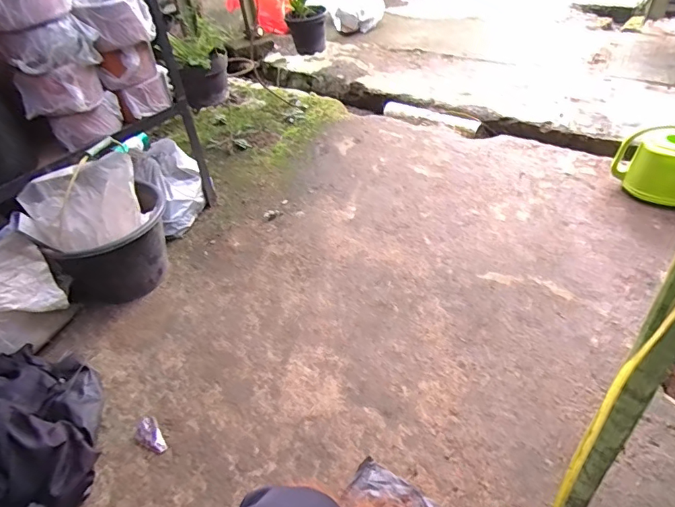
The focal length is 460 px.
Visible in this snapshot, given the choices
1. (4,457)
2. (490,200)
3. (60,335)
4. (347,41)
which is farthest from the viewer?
(347,41)

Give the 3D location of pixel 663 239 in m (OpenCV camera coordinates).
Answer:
(0.813, -0.034, 1.140)

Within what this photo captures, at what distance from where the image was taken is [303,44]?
176.3 cm

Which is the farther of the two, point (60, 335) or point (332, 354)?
point (60, 335)

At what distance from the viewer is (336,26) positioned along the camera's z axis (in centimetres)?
260.0

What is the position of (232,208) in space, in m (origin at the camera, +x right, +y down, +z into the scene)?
(-0.307, -0.130, 1.360)

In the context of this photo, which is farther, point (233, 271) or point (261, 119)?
point (261, 119)

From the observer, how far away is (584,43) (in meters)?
2.10

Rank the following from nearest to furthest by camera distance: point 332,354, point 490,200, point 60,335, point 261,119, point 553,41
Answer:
point 332,354 → point 60,335 → point 490,200 → point 261,119 → point 553,41

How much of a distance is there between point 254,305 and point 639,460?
2.587 feet

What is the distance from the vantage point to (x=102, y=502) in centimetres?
77.0

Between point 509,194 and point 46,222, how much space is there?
114.6 centimetres

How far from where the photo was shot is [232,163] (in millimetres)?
1560

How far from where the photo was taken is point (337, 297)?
107.4 centimetres

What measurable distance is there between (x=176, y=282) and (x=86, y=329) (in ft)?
0.72

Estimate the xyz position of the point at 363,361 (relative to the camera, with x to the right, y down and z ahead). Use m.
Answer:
(0.054, 0.217, 0.935)

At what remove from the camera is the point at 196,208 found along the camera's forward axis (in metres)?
1.33

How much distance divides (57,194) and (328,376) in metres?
0.69

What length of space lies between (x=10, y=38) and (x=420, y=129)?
3.986 ft

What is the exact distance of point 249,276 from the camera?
3.776ft

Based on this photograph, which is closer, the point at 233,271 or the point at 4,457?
the point at 4,457

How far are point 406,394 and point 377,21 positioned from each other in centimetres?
238.4

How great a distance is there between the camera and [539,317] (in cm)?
100.8
